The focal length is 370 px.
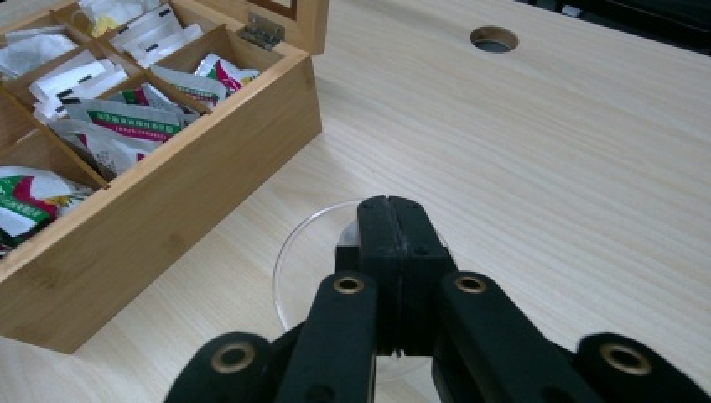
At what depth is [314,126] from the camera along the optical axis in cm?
29.9

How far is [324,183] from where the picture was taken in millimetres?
281

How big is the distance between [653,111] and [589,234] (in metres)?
0.153

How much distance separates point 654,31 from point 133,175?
1056 mm

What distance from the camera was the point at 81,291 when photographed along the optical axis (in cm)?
19.9

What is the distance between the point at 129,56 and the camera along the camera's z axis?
29.0cm

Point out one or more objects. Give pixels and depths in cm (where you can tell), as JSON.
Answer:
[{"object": "clear round plastic cup", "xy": [314, 256]}, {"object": "tabletop", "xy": [544, 158], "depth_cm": 28.6}]

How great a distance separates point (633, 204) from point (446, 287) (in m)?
0.262

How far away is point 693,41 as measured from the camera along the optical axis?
0.771 metres

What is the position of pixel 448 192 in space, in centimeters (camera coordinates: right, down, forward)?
(7.0, -0.6, 27.1)

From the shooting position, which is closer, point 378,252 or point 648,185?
point 378,252

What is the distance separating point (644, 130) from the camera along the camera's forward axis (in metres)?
0.298

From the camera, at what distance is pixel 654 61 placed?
349 mm

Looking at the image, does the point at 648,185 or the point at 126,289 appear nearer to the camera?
the point at 126,289

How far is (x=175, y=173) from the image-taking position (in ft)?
0.690

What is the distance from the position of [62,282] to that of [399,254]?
0.646 feet

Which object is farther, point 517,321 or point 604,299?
point 604,299

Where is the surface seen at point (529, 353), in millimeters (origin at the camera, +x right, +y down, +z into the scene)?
(25, 22, 53)
